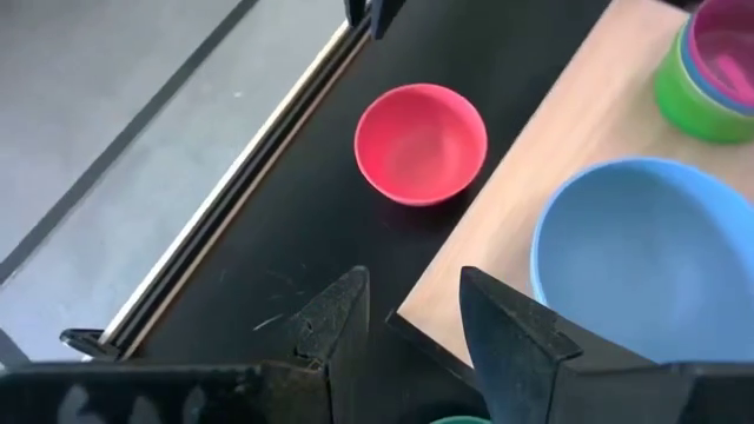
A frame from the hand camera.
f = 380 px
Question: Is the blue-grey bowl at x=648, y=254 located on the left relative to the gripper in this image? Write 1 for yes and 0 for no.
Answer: 0

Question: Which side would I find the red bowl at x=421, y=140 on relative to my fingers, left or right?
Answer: right

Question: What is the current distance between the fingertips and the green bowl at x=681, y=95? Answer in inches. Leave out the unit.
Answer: 13

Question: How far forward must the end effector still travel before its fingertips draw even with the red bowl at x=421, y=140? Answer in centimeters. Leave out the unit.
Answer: 41

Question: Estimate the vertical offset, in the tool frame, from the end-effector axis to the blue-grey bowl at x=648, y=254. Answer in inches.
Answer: 3 down

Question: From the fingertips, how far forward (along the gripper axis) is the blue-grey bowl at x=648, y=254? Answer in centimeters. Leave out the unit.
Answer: 17

